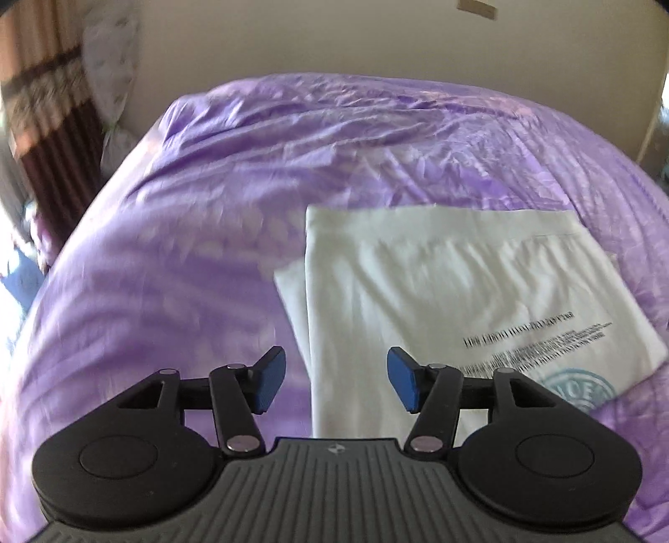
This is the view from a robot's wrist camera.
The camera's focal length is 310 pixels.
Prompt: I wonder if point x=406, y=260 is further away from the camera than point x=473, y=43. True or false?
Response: False.

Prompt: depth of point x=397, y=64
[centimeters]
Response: 137.4 centimetres.

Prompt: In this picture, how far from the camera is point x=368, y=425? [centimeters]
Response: 23.5 centimetres.

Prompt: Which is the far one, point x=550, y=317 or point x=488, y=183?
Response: Point x=488, y=183.

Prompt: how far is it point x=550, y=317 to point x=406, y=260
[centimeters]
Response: 19.9 centimetres.

